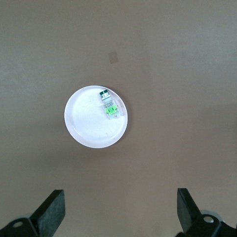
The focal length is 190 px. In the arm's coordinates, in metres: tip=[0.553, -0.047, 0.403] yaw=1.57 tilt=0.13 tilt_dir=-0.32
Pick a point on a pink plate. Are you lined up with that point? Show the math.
Pink plate: pixel (86, 126)
Going straight down, the gripper lands at: (136, 112)
Offset right in the picture ≈ -0.153 m
Offset up in the picture ≈ -0.043 m
Picture right, in the arm's axes = (cos(yaw), sin(yaw)) = (cos(1.57), sin(1.57)) = (0.001, 1.000)
Picture up, in the arm's axes = (-sin(yaw), cos(yaw)) = (-1.000, 0.001)
Move = offset right × picture right + offset up × picture up = -0.153 × (0.001, 1.000) + (-0.043) × (-1.000, 0.001) = (0.043, -0.153) m
Goal = tip + move = (0.553, -0.047) + (0.043, -0.153) = (0.596, -0.200) m
Distance to move = √(0.043² + (-0.153)²) = 0.159 m
Lined up (within 0.02 m)? 0.159 ≥ 0.02, so no
